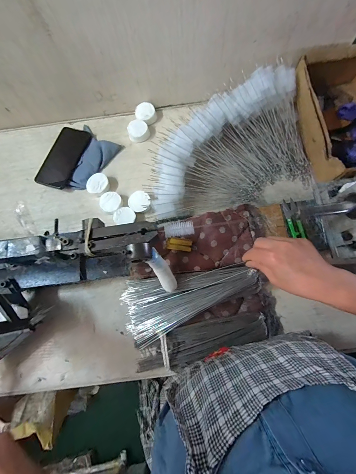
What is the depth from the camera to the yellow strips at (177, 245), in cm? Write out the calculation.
Opposite edges: (165, 243), (191, 246)
Physical span parallel to the image plane ≈ 4.9 cm
Span in the image = √((191 − 165)² + (246 − 243)²) = 26 px
Focal length ≈ 220 px
Distance = focal length × physical span ÷ span in the image = 220 × 4.9 ÷ 26 = 41.5 cm
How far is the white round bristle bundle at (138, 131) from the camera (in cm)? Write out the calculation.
Opposite edges: (137, 119), (137, 143)
Physical span parallel to the image plane ≈ 5.7 cm
Span in the image = 143 − 119 = 24 px
Distance = focal length × physical span ÷ span in the image = 220 × 5.7 ÷ 24 = 52.2 cm
